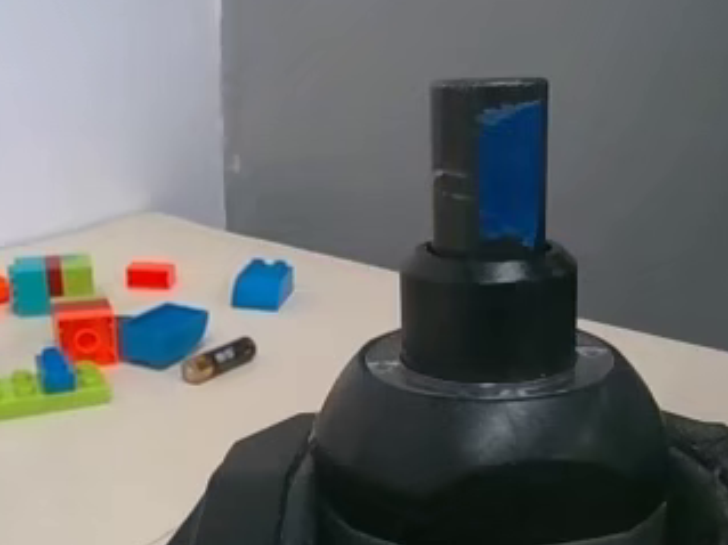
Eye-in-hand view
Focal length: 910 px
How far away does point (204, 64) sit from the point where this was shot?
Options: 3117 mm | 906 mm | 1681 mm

906 mm

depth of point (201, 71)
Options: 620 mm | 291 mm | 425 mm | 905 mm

905 mm

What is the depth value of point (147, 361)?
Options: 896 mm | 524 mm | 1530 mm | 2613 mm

524 mm

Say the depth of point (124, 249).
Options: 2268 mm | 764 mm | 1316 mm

764 mm

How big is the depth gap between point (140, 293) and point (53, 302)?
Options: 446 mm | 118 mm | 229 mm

118 mm

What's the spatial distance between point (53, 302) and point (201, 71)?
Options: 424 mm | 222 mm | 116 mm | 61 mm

424 mm

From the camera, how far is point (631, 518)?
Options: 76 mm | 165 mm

76 mm

